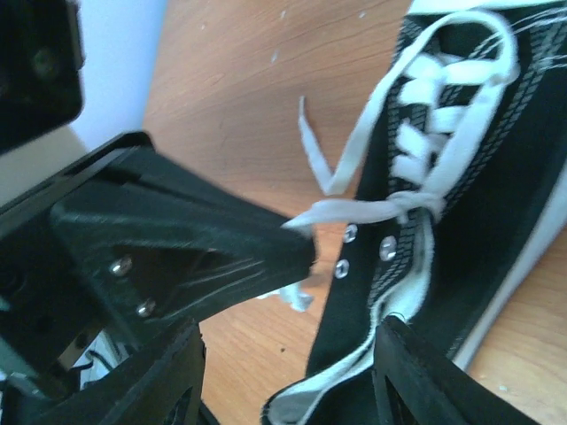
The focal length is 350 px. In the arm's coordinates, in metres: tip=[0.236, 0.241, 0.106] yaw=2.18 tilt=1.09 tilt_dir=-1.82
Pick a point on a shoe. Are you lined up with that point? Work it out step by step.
Shoe: pixel (457, 210)
Going straight down, the gripper lands at: (422, 329)
Error right in the image ≈ 0.018 m
Error up in the image ≈ 0.046 m
Image right, in the arm's axes = (cos(yaw), sin(yaw)) = (cos(2.18), sin(2.18)) = (-0.572, 0.820)
Image up, in the arm's axes = (-sin(yaw), cos(yaw)) = (-0.820, -0.572)
Move = error right × image right + error up × image up = 0.018 × (-0.572, 0.820) + 0.046 × (-0.820, -0.572) = (-0.048, -0.012) m
Target = tip + move = (0.236, 0.241) + (-0.048, -0.012) = (0.188, 0.229) m
Length of the move = √((-0.048)² + (-0.012)²) = 0.049 m
Lined up (within 0.02 m)? 0.049 ≥ 0.02, so no
